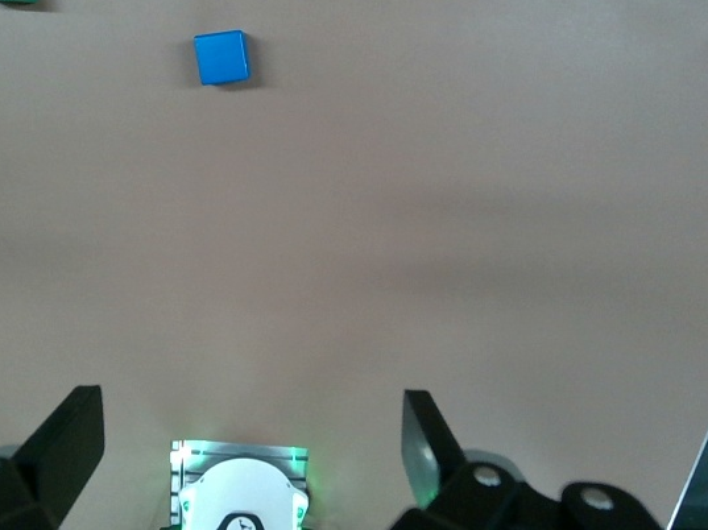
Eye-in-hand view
Measured sideways from the fingers, the position of the blue block near 219,52 is 0.06 m left.
Looking through the wrist camera, the vertical separation between the gripper's forward line and the blue block near 219,52 is 0.18 m up.
The forward distance from the fingertips along the tool axis to the blue block near 219,52 is 0.38 m.
